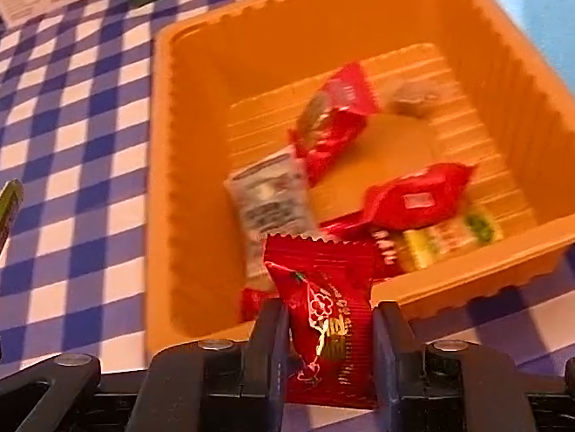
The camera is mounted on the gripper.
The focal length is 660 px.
If you trim the photo inward from its left edge, which gets cut off first, the red candy packet @ (410, 201) or the red candy wrapper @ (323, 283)? -> the red candy wrapper
In image pixel coordinates, with x growing rightward, does the red candy packet @ (410, 201) have a smaller x value than the red candy wrapper? -> no
If the camera were focused on the red candy wrapper, would switching to the red candy packet @ (410, 201) mean focusing farther away? -> yes
